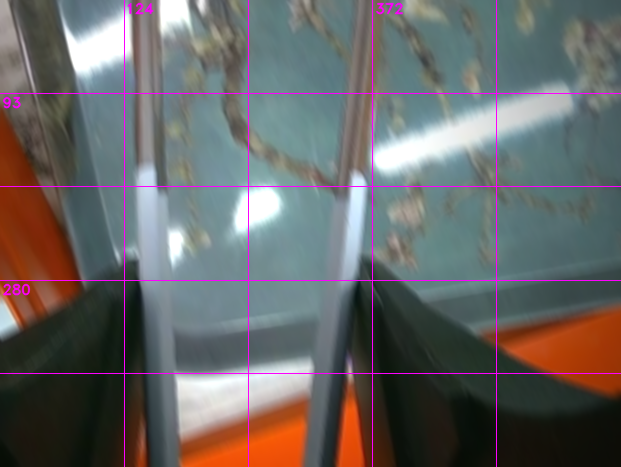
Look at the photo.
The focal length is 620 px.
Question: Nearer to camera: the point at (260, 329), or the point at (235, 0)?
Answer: The point at (235, 0)

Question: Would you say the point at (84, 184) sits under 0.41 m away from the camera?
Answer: Yes

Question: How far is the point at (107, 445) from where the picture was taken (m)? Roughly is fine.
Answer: Approximately 0.11 m

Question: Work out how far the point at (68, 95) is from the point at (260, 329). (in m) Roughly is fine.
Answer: Approximately 0.12 m

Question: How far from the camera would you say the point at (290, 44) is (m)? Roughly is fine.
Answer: Approximately 0.22 m

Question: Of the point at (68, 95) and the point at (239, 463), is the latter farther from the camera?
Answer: Yes

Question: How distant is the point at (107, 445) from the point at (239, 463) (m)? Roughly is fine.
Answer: Approximately 0.20 m

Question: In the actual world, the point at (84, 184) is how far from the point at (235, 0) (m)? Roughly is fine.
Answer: Approximately 0.09 m

